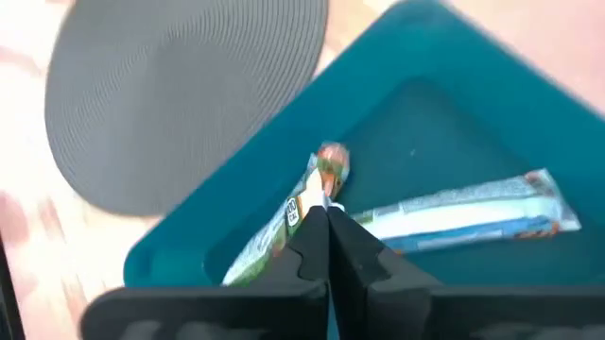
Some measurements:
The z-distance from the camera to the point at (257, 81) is 277 mm.
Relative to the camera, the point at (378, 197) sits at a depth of 216 mm.
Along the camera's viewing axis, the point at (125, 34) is 364 mm out.
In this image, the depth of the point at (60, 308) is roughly 327 mm.
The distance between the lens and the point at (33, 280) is 351 mm.
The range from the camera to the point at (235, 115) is 279 mm.
